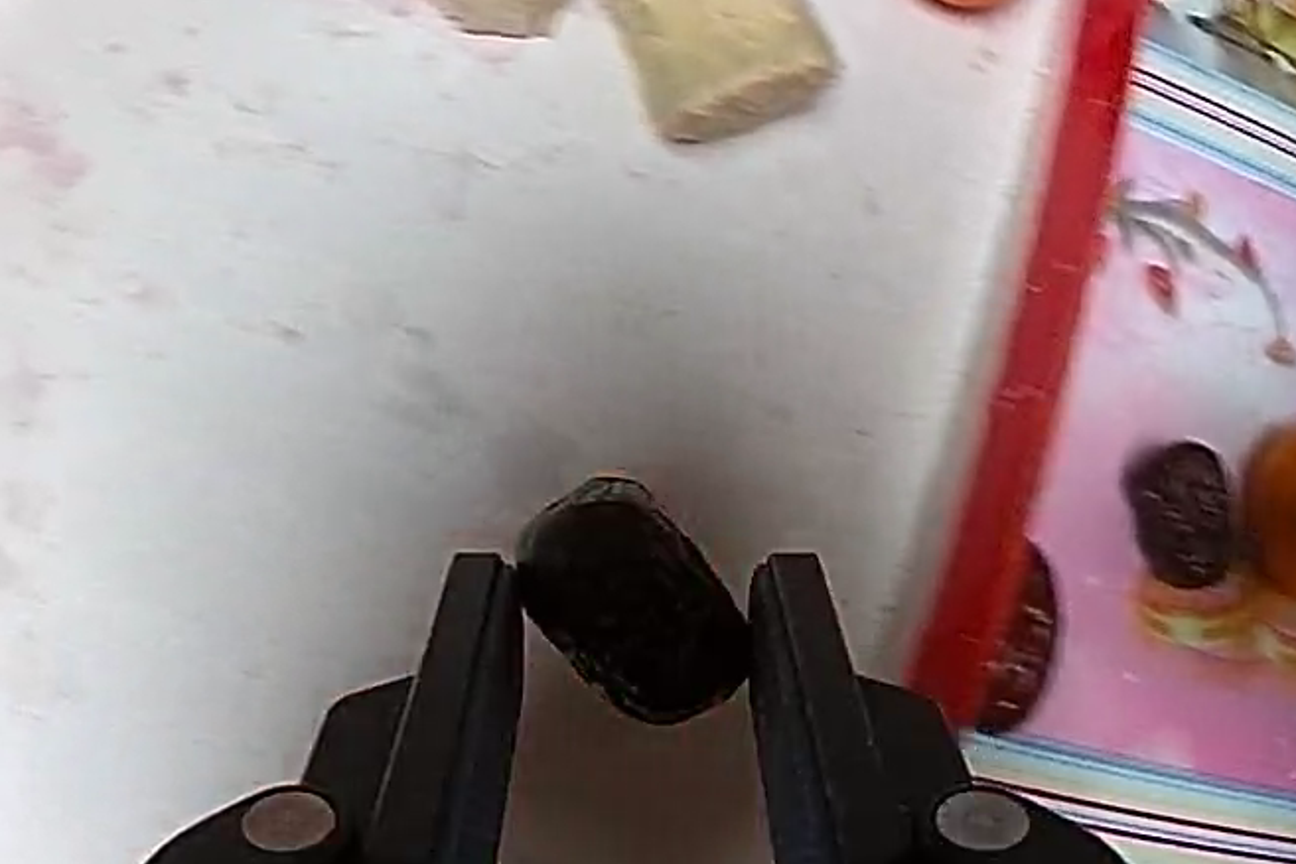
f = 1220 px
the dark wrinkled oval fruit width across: 0.018 m
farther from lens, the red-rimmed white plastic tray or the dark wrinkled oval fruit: the red-rimmed white plastic tray
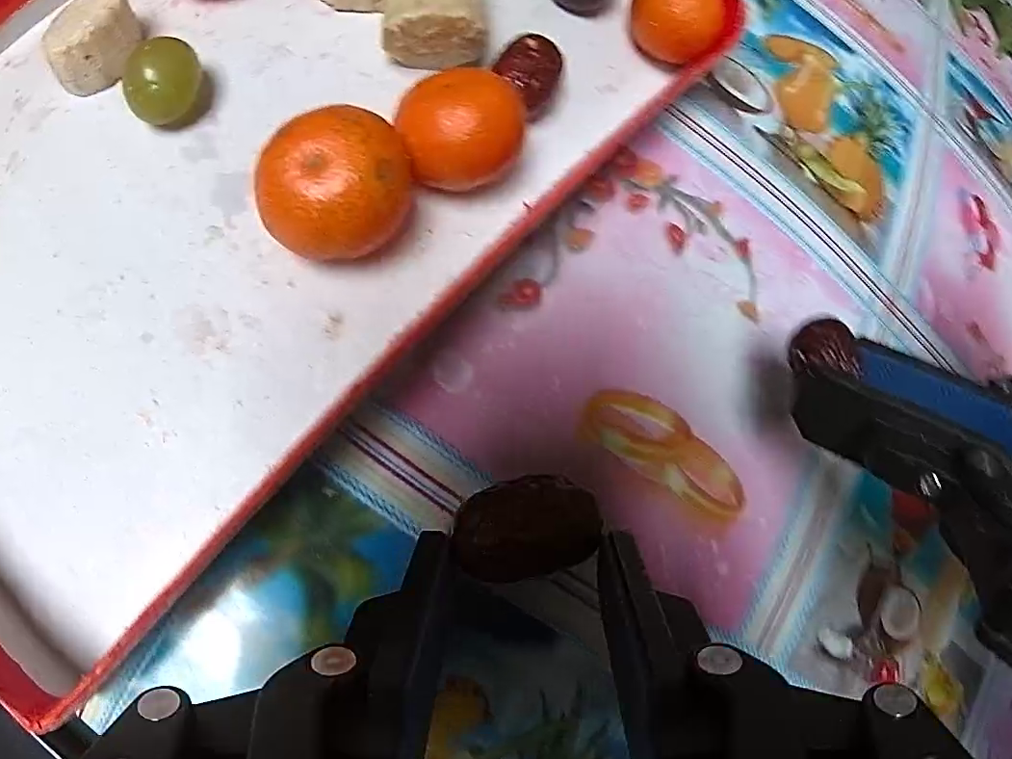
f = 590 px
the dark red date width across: 0.022 m
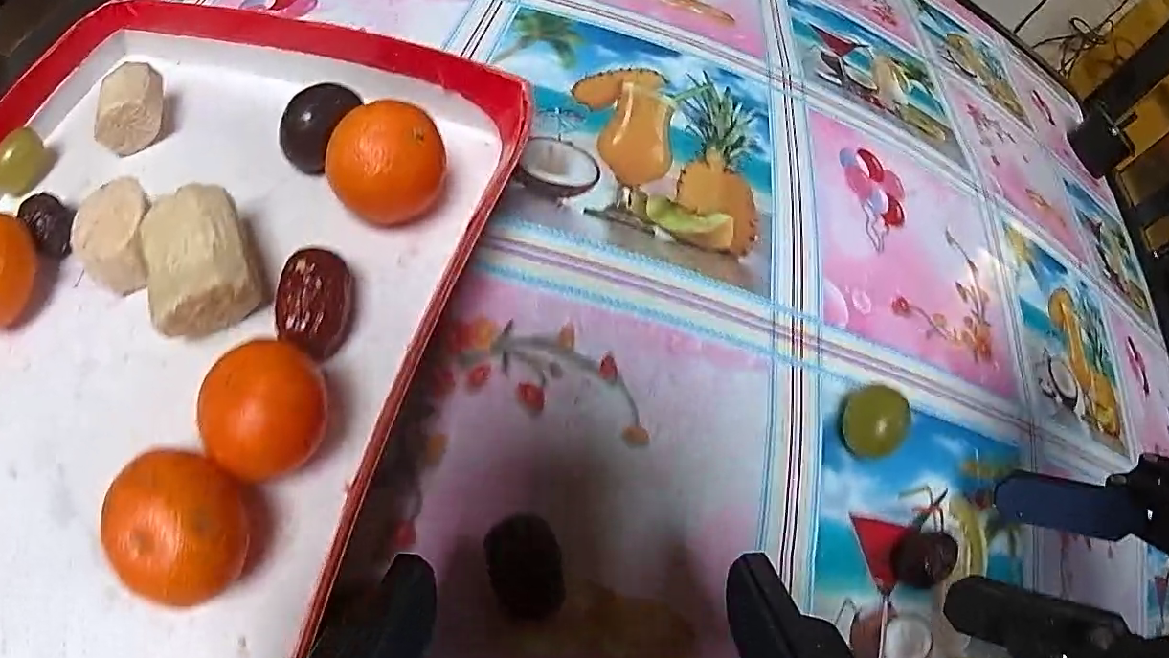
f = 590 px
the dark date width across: 0.018 m
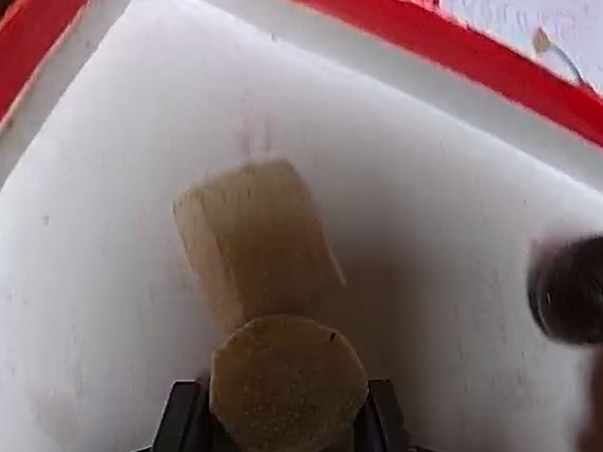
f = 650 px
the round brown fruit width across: 0.026 m
